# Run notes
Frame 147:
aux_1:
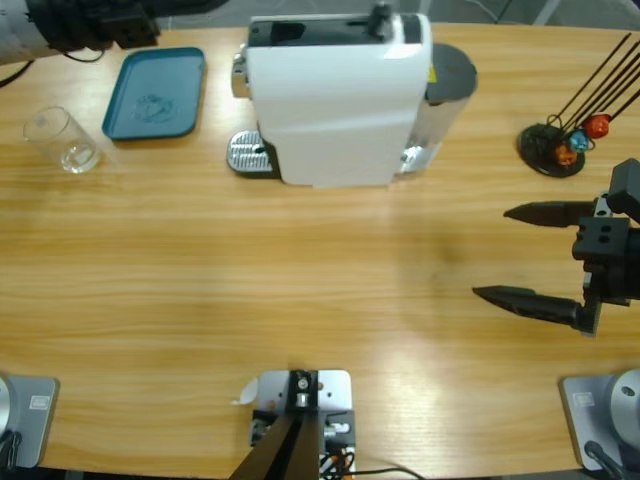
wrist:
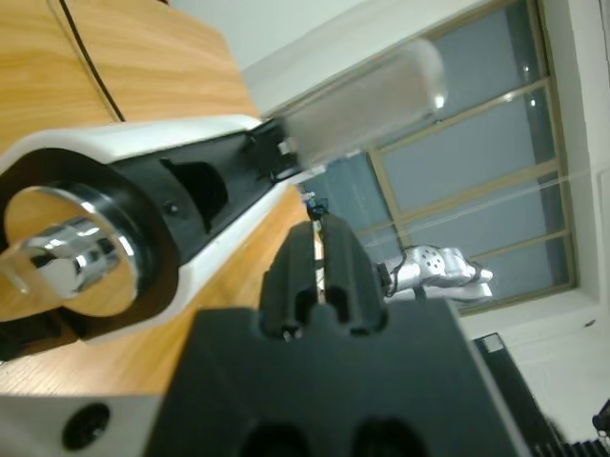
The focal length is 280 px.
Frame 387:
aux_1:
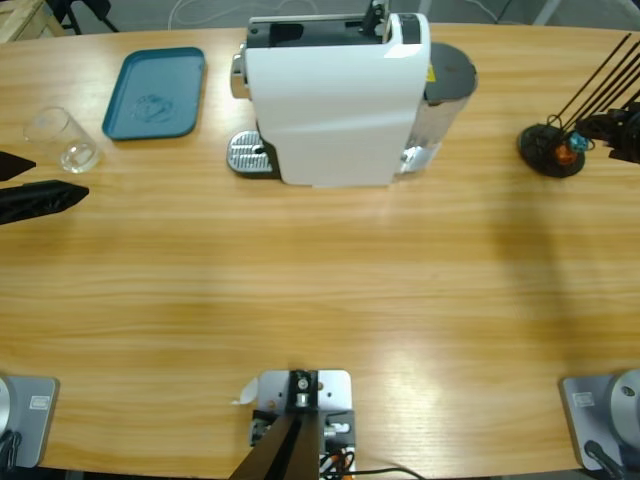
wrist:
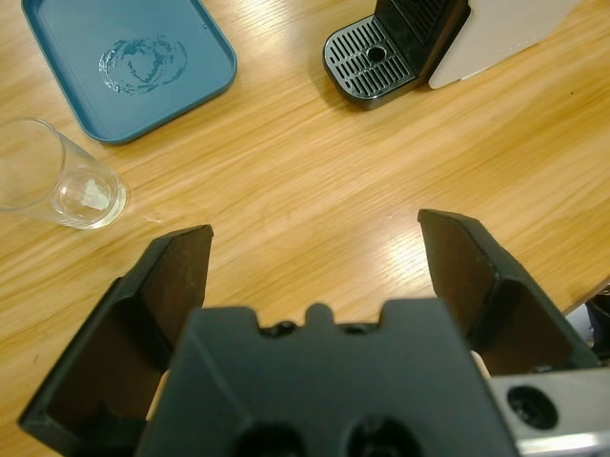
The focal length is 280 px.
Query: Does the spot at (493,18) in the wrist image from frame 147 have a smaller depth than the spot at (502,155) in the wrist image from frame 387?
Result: Nope
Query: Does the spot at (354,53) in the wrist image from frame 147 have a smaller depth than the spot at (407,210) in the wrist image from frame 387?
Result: Nope
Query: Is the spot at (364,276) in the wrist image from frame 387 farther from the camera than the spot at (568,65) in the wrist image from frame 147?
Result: Nope
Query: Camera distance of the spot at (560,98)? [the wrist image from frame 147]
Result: Approximately 1.90m
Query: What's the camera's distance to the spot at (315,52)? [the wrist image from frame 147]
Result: Approximately 1.90m
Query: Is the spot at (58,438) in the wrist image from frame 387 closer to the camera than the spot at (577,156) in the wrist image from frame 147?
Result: Yep
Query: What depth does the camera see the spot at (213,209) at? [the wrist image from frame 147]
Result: Approximately 0.15m
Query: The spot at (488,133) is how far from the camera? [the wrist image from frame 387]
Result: Approximately 0.31m
